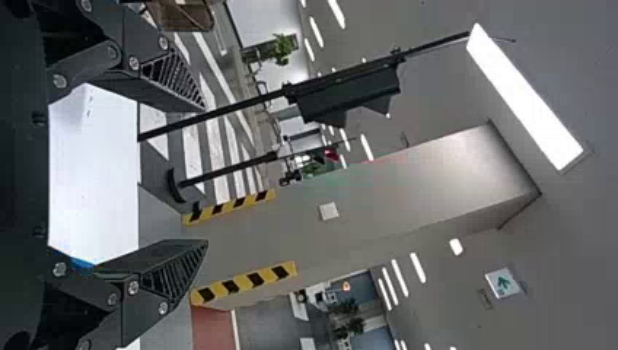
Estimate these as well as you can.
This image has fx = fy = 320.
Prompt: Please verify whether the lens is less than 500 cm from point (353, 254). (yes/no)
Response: Yes

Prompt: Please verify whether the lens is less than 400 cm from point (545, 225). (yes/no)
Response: Yes

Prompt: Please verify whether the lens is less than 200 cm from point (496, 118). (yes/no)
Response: No

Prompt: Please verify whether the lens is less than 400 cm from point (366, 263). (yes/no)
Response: Yes

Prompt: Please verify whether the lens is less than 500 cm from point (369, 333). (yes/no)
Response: No

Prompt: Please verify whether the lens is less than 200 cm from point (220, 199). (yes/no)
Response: No

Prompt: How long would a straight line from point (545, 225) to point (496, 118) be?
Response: 90 cm

